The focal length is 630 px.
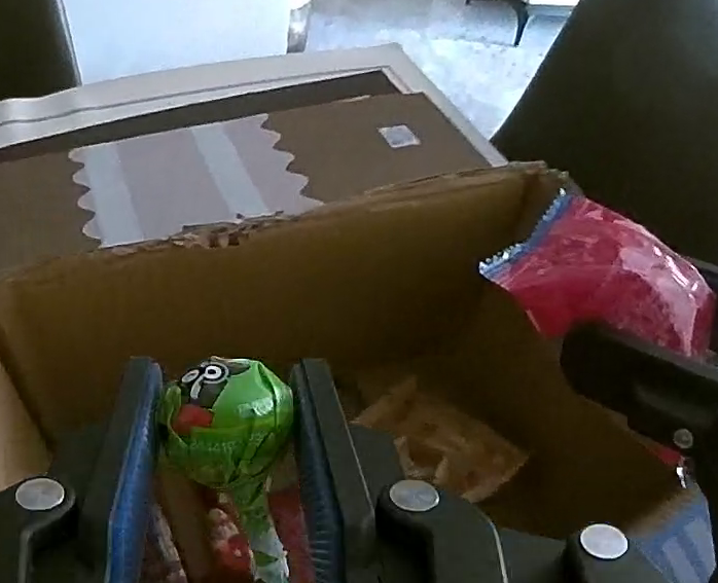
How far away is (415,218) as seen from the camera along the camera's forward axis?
24.1cm

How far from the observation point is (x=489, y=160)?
0.50 m

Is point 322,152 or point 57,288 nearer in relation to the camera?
point 57,288

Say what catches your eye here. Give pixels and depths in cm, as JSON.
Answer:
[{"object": "open cardboard box", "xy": [254, 269], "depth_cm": 22.0}, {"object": "green lollipop", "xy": [228, 421], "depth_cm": 10.3}]

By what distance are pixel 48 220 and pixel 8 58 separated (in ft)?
0.84

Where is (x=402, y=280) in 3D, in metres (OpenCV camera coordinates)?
(0.019, -0.005, 0.270)

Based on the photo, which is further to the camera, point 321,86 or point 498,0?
point 498,0

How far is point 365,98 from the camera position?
0.53 meters

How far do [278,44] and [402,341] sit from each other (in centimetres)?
126.0

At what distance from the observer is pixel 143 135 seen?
45.7cm

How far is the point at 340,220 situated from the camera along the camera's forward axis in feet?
0.73

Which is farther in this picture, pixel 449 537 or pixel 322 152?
pixel 322 152

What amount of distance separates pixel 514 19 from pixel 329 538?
2.64 meters

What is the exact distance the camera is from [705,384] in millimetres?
114

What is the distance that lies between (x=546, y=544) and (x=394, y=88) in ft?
1.69

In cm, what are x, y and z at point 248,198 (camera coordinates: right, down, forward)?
(-7.6, -6.4, 43.1)

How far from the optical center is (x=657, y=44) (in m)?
0.63

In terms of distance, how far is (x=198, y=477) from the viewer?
0.350 ft
